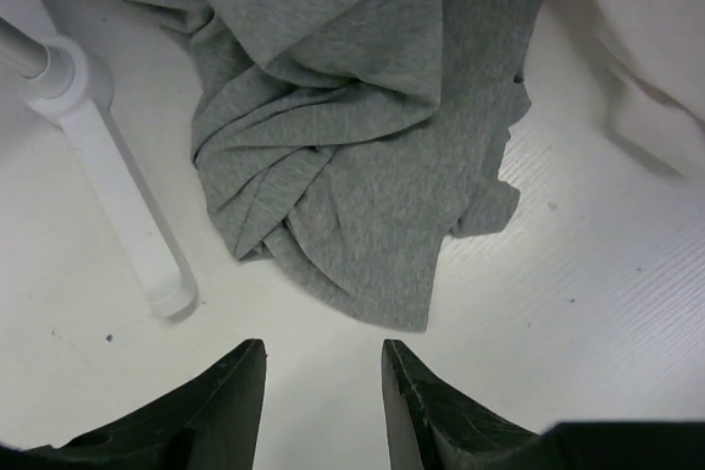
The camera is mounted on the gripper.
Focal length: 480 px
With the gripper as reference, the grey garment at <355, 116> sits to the right.
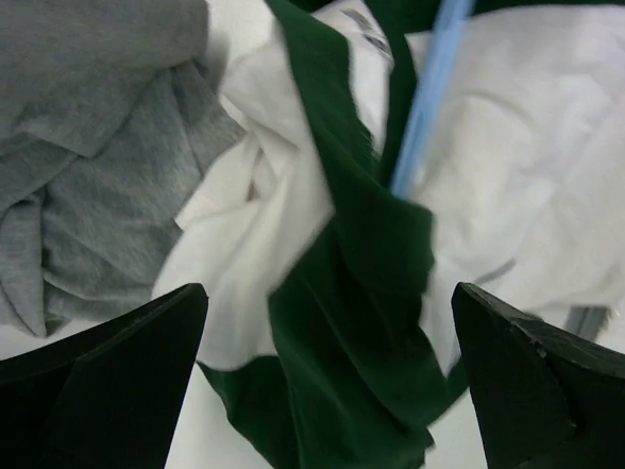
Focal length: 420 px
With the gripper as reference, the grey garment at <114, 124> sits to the left.
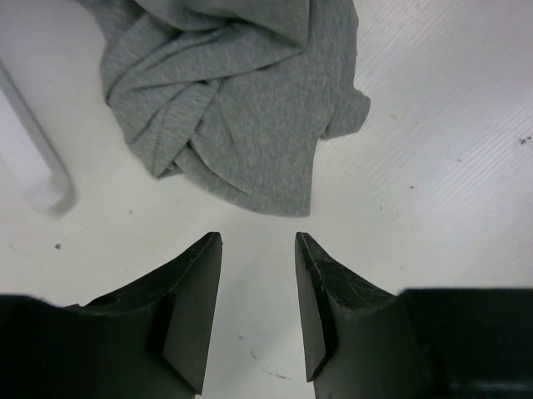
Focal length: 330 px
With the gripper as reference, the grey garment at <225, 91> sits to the left.
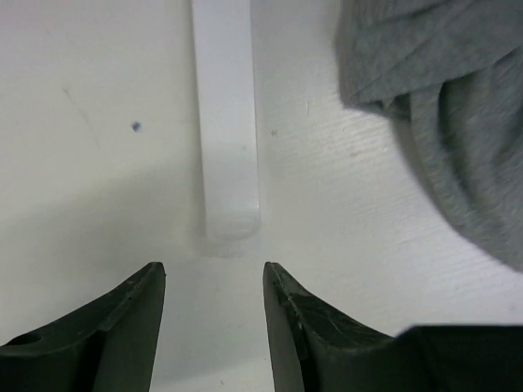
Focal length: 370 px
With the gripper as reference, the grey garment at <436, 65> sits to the right.
